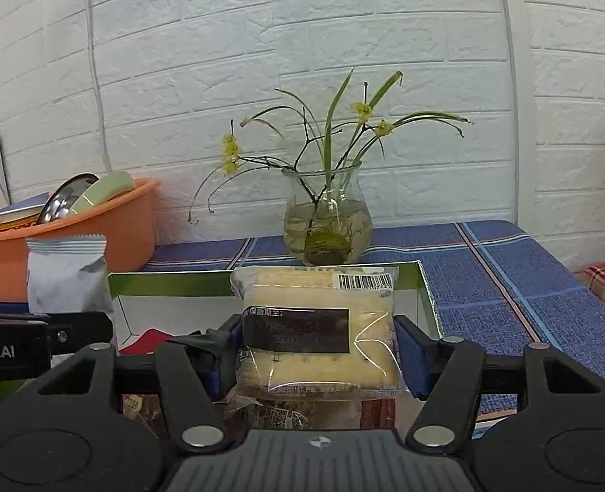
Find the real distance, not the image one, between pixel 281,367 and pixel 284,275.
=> I get 1.4 in.
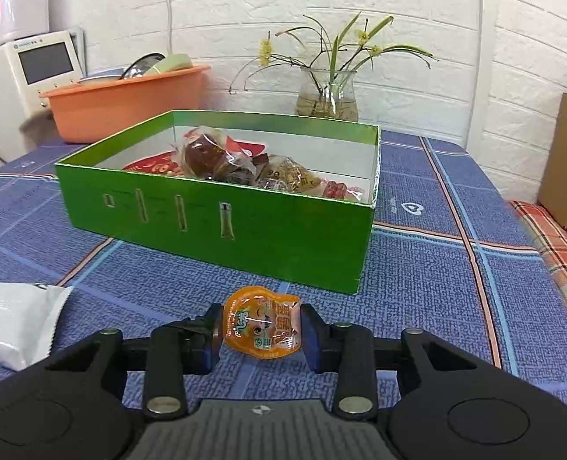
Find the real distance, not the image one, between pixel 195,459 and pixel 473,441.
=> I get 1.9 in.
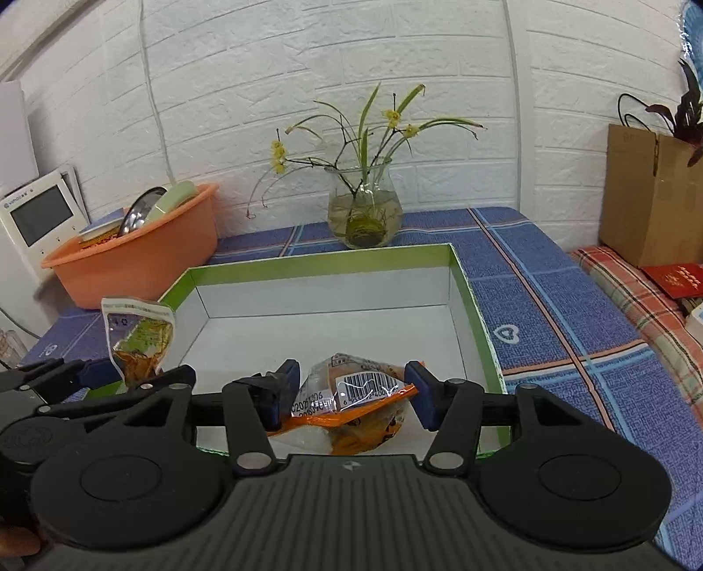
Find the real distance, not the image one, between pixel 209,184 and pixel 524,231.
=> I get 20.6 in.
